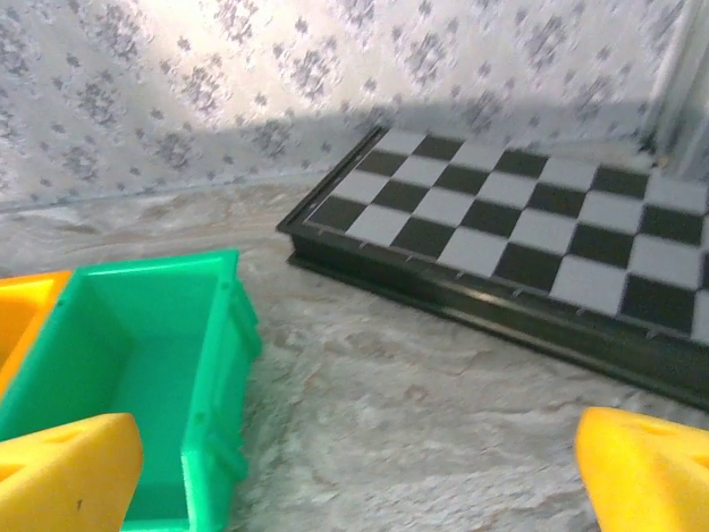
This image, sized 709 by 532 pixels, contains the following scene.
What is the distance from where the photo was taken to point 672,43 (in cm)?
42.6

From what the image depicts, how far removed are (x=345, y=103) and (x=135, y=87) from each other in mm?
218

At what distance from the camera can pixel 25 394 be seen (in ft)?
0.80

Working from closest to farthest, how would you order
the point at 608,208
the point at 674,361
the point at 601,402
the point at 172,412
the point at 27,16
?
the point at 674,361
the point at 601,402
the point at 172,412
the point at 608,208
the point at 27,16

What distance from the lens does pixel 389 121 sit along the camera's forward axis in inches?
18.93

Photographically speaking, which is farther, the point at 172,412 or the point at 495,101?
the point at 495,101

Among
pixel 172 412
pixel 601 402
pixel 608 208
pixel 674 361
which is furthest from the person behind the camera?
pixel 608 208

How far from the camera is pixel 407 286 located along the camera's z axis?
0.34 meters

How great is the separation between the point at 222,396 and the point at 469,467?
0.492 feet

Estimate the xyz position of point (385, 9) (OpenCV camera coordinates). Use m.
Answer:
(0.028, -0.237, 0.405)

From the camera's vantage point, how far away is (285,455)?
280 millimetres

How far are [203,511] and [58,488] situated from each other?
0.17 m

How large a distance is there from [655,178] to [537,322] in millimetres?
173

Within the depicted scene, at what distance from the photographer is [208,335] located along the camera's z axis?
25.6 cm

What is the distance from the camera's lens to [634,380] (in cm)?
27.7

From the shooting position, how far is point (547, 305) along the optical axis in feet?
0.93

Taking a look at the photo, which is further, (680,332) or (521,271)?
(521,271)

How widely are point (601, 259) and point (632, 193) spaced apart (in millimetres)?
82

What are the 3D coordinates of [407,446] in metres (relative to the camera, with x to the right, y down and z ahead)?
(0.033, 0.112, 0.274)

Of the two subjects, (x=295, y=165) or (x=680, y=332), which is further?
(x=295, y=165)

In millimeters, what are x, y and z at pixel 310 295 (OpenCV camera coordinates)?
(-37, 25, 372)

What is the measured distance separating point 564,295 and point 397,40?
290mm

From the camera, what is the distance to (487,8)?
1.329ft
